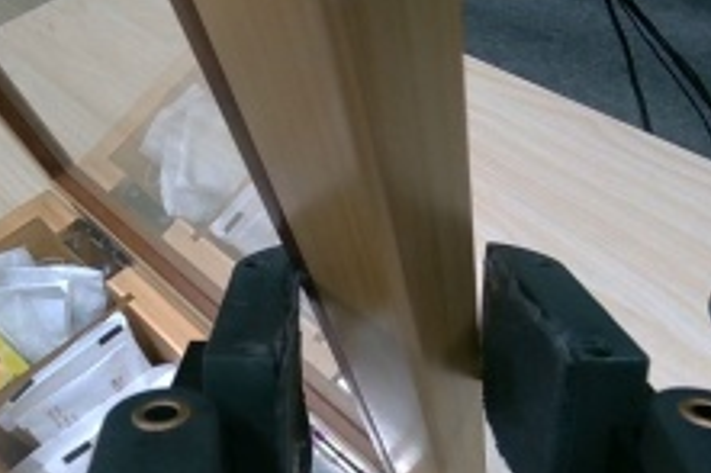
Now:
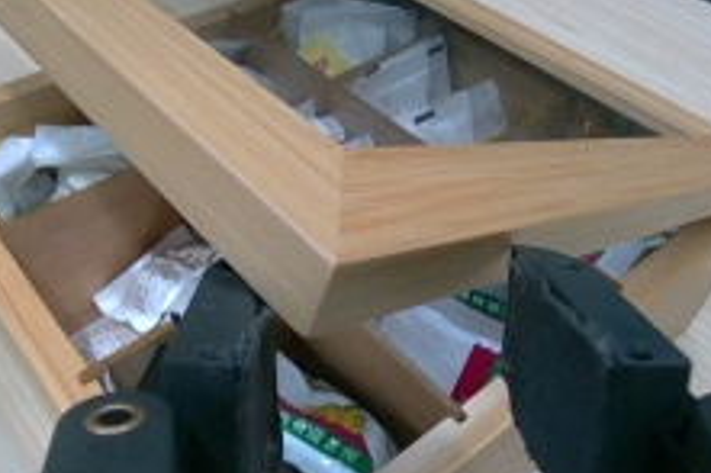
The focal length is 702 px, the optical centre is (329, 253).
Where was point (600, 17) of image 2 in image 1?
hidden
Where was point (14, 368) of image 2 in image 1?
out of view
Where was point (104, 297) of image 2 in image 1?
out of view
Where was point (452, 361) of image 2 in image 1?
out of view
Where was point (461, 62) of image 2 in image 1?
hidden
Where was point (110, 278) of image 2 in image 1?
out of view
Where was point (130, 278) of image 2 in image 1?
out of view
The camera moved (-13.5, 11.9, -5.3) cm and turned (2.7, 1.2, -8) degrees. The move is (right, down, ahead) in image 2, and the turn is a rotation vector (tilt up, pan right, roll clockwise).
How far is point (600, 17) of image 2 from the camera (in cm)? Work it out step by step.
Same point in image 1: hidden, so can't triangulate
Estimated depth ≈ 48.0 cm
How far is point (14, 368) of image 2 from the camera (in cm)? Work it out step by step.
Same point in image 1: out of view, so can't triangulate
Estimated depth ≈ 27.4 cm
